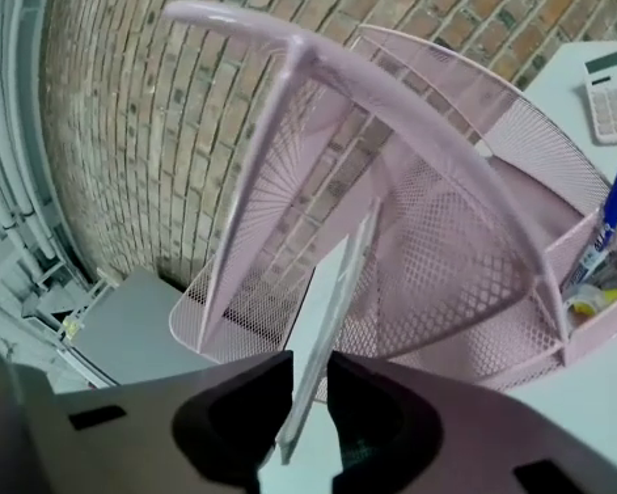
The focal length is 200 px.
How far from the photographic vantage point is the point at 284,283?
2.338 ft

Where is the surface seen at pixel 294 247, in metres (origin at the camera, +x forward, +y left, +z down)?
(0.596, 0.044, 0.000)

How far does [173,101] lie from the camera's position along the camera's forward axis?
0.388 meters

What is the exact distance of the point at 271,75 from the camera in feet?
1.091

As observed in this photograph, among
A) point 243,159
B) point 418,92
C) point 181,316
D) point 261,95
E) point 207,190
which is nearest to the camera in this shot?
point 181,316

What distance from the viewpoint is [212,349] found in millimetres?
171

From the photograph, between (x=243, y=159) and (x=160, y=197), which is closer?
(x=243, y=159)

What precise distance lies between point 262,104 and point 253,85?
0.148ft

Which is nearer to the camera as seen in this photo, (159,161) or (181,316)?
(181,316)

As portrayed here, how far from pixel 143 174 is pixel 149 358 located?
0.687 metres

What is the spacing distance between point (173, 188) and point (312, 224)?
464 mm

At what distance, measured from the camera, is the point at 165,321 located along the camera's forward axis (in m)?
0.712

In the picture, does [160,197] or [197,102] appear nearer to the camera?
[197,102]

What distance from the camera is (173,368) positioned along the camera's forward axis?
0.613 m

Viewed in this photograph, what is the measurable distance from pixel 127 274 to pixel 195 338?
4.716 feet

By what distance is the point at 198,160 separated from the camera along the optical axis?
48.4 cm

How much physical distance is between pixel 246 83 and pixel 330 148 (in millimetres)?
234

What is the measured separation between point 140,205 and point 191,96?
0.497 meters

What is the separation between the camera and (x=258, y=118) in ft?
1.296

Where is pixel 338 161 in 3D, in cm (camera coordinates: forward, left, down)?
(41.8, -6.6, -18.9)

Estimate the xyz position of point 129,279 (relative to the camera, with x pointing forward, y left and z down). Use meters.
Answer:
(0.722, 0.829, 0.143)

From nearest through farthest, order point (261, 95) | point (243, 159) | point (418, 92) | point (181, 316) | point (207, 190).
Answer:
point (181, 316) → point (418, 92) → point (261, 95) → point (243, 159) → point (207, 190)

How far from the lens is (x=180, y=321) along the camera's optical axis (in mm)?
171
